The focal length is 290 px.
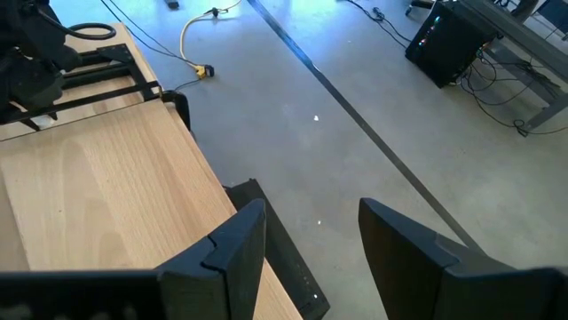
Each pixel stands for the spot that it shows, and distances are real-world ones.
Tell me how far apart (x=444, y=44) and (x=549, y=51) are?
0.72 metres

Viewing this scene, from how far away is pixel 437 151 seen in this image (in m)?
2.02

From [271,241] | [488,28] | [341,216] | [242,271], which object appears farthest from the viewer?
[488,28]

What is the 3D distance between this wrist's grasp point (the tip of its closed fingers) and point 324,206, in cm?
149.3

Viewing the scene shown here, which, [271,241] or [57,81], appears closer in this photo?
[57,81]

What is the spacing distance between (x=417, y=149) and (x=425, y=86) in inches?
29.41

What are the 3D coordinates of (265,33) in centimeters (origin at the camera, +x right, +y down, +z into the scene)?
(-18.7, -101.1, 228.2)

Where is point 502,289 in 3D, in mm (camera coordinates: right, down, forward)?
(33, 20, 44)

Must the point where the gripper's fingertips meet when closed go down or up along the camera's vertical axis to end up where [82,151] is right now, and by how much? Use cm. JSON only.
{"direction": "up", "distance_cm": 3.0}

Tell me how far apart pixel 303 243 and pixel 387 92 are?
1430mm

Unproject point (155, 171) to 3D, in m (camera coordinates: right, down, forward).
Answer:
(-0.169, 0.013, 0.363)

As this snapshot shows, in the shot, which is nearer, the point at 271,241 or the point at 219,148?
the point at 271,241

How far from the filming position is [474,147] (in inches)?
84.76

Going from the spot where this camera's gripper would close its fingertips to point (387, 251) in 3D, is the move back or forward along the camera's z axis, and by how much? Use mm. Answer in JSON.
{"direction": "back", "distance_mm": 28}

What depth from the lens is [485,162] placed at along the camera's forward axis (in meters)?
2.09

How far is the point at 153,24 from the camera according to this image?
2.02 meters

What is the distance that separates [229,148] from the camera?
1629 millimetres

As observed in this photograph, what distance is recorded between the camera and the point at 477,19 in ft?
7.30

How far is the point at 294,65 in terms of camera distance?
2.16 metres

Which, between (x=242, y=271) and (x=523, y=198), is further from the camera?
(x=523, y=198)

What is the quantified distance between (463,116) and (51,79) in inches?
103.06

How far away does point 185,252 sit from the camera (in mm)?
66

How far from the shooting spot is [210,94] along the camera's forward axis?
181.0 cm

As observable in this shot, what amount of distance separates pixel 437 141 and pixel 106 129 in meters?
2.16

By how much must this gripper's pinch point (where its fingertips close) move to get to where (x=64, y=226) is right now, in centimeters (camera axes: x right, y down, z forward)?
(-25.2, 5.2, 19.7)

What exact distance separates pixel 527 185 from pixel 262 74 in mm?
2076

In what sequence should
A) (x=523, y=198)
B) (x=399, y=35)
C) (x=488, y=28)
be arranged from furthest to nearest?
(x=399, y=35)
(x=488, y=28)
(x=523, y=198)
